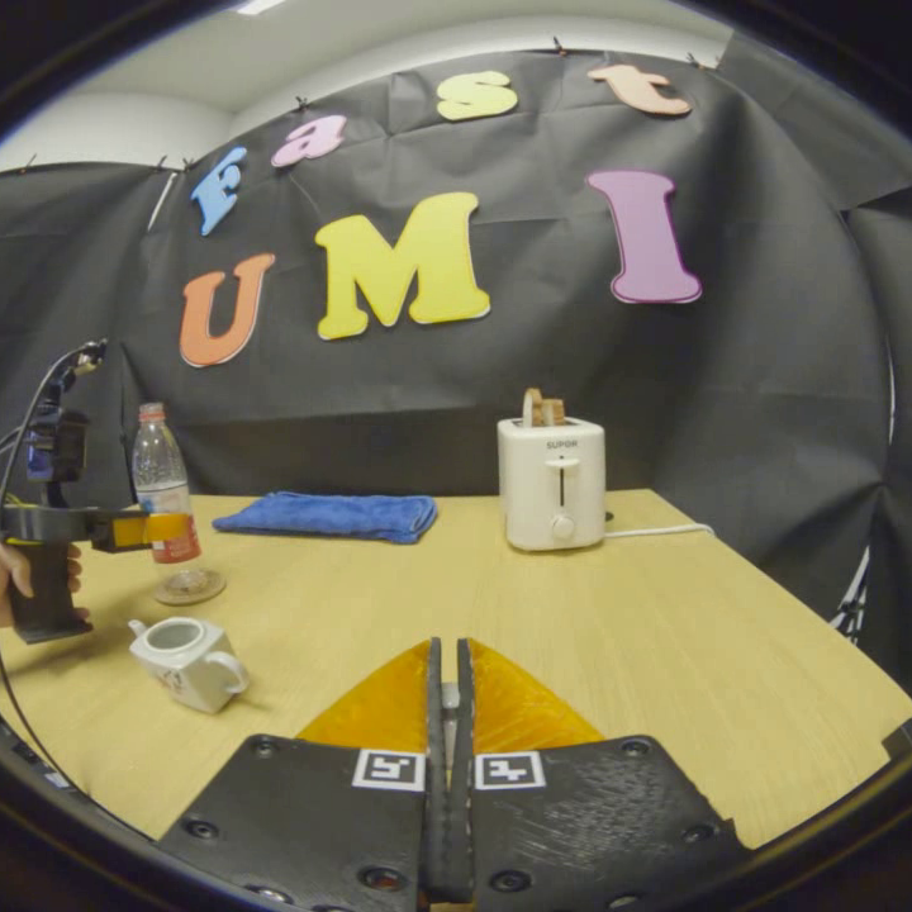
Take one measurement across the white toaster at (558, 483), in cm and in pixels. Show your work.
Physical span ~ 12.6 cm
Edges: (500, 485), (605, 483)
Apparent span = sqrt((605 - 500)**2 + (485 - 483)**2) = 105 px
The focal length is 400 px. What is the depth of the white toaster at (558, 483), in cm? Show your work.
Depth = focal length * physical span / apparent span = 400 * 12.6 / 105 = 48.0 cm
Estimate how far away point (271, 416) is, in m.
0.800
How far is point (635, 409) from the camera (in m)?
0.615
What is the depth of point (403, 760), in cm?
6.4
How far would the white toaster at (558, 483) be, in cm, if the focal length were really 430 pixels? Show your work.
Depth = focal length * physical span / apparent span = 430 * 12.6 / 105 = 51.6 cm
